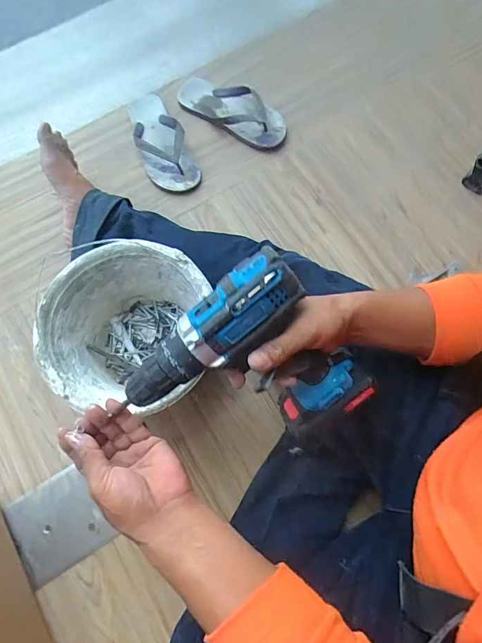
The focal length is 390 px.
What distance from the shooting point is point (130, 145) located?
0.78 m

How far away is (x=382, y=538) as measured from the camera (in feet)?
1.51

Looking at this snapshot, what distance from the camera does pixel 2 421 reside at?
2.117 feet

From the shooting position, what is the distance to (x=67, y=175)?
26.37 inches

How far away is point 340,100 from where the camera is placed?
81.7 centimetres

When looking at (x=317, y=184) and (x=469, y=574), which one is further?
(x=317, y=184)

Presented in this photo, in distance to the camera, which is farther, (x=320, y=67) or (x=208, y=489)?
(x=320, y=67)

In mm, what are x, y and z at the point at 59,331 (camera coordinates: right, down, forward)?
(-260, 15, 562)

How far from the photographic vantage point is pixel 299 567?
49.0 centimetres

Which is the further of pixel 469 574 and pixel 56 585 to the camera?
pixel 56 585

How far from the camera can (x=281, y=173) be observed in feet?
2.53

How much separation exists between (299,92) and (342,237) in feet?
1.11

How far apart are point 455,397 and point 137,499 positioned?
365 millimetres

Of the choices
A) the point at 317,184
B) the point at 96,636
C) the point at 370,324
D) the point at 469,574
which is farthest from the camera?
the point at 317,184

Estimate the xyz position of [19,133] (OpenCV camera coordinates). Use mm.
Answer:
(-467, -396, 816)

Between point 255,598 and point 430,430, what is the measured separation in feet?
0.89

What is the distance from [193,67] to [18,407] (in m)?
0.78

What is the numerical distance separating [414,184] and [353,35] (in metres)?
0.34

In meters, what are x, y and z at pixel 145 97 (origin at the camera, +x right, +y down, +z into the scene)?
(-0.194, -0.454, 0.784)

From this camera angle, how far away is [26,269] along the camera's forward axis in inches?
27.82

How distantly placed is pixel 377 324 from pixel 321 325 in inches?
3.07

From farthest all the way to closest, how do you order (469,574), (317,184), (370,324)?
(317,184) → (370,324) → (469,574)

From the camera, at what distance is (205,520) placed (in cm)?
35.7
